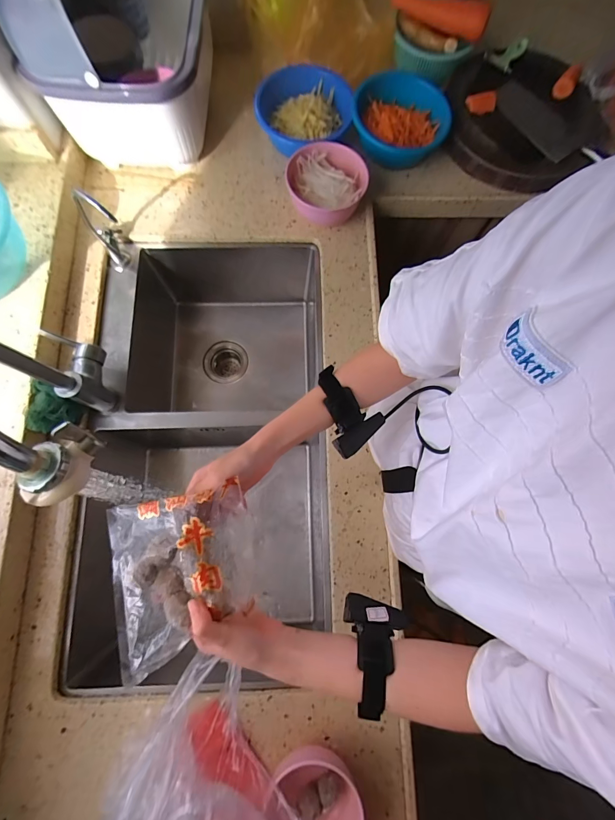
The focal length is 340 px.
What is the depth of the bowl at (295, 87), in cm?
72.8
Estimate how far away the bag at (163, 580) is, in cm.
34.9
